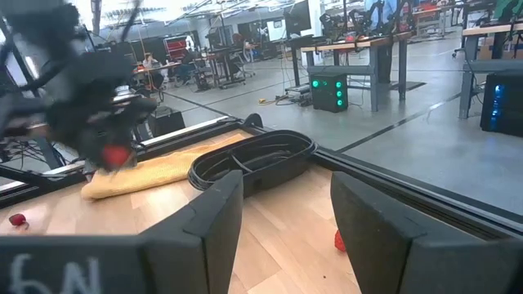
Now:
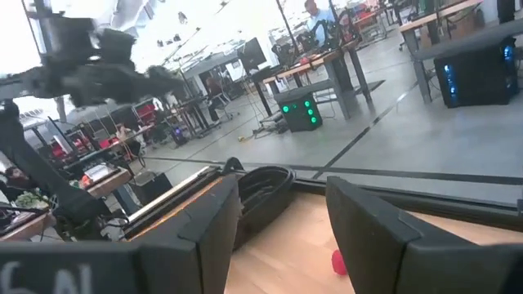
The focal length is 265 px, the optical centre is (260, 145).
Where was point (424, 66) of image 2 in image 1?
[474, 79]
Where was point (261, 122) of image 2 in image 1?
[286, 89]
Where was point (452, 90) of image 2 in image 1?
[494, 112]
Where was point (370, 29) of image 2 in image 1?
[428, 25]
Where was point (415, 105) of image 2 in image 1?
[448, 117]
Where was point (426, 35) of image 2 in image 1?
[487, 47]
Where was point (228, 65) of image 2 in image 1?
[269, 23]
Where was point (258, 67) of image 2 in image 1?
[301, 33]
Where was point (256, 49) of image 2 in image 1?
[304, 13]
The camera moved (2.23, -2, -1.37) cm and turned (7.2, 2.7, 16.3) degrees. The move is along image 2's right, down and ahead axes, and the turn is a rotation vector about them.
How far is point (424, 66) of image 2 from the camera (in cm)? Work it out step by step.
In image 1: (474, 79)
Lens distortion: small
Corrected for the turn = (474, 79) rotated by (-7.2, -2.7, -16.3) degrees = (427, 63)
Disparity in x = 427 - 424 = 3 px, too small to triangulate
Estimated depth ≈ 274.9 cm
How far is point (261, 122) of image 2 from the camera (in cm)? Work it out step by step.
In image 1: (286, 89)
Lens distortion: small
Corrected for the turn = (286, 89) rotated by (-7.2, -2.7, -16.3) degrees = (261, 120)
Disparity in y = 120 - 122 = -2 px, too small to triangulate
Estimated depth ≈ 438.6 cm
